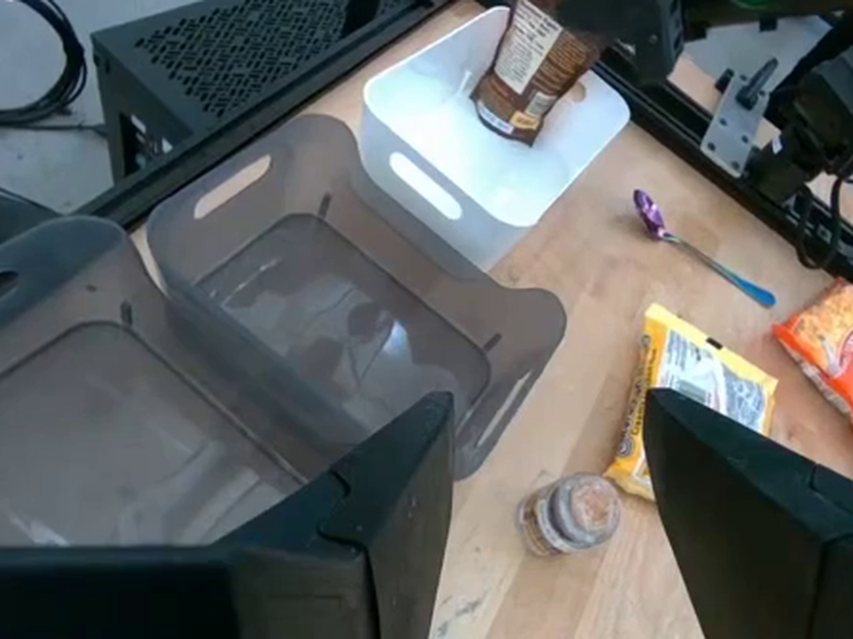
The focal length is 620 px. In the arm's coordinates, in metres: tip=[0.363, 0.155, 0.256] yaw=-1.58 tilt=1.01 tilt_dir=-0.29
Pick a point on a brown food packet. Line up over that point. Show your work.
Brown food packet: pixel (544, 56)
Where the gripper would land: (298, 612)
Offset right in the image ≈ 0.102 m
Offset up in the image ≈ 0.373 m
Image right, in the arm's axes = (cos(yaw), sin(yaw)) = (cos(-1.58), sin(-1.58)) = (-0.009, -1.000)
Image up, in the arm's axes = (-sin(yaw), cos(yaw)) = (1.000, -0.009)
Move = offset right * image right + offset up * image up = 0.102 * (-0.009, -1.000) + 0.373 * (1.000, -0.009) = (0.372, -0.105) m
Goal = tip + move = (0.363, 0.155) + (0.372, -0.105) = (0.735, 0.050) m
Distance to move = sqrt(0.372^2 + (-0.105)^2) = 0.387 m
Lined up before the move (within 0.02 m)? 0.387 >= 0.02, so no
